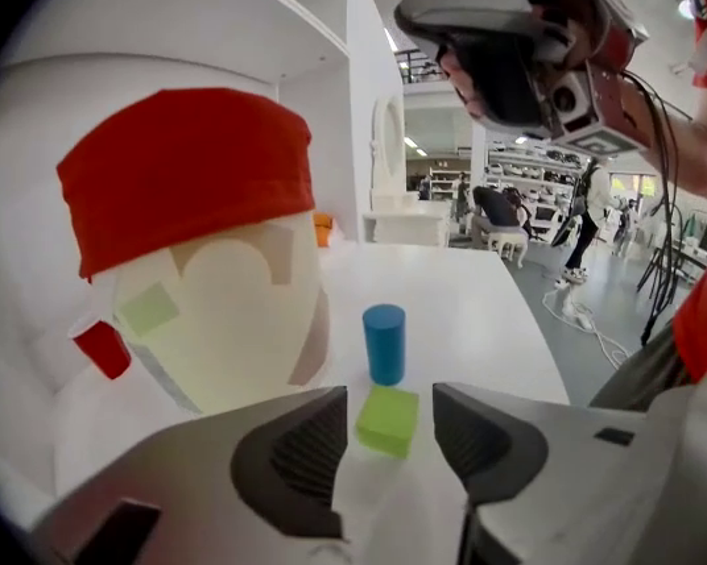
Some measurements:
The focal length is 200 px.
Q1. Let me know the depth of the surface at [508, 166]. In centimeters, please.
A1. The estimated depth of the surface at [508, 166] from the camera is 263.4 cm.

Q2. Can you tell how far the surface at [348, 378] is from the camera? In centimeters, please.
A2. The surface at [348, 378] has a depth from the camera of 15.8 cm.

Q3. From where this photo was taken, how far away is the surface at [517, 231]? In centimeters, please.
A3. The z-distance from the camera to the surface at [517, 231] is 163.2 cm.

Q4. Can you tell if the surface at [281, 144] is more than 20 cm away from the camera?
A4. no

